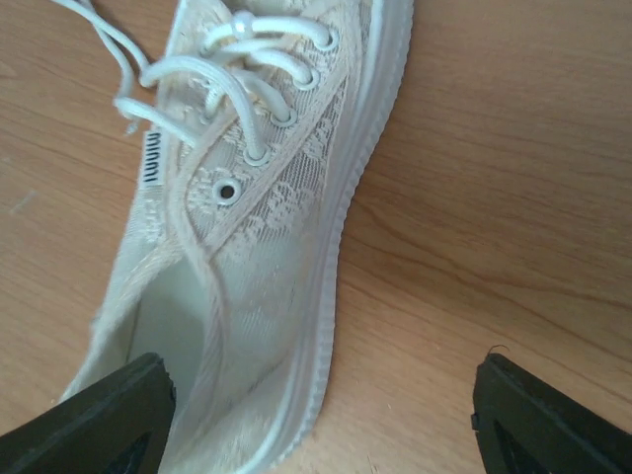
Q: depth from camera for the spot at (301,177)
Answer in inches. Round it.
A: 5
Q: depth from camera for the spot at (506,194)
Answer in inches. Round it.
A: 6
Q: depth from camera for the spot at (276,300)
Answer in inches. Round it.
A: 5
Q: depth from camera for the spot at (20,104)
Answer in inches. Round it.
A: 9
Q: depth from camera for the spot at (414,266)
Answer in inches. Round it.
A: 6
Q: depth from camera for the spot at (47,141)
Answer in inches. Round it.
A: 9
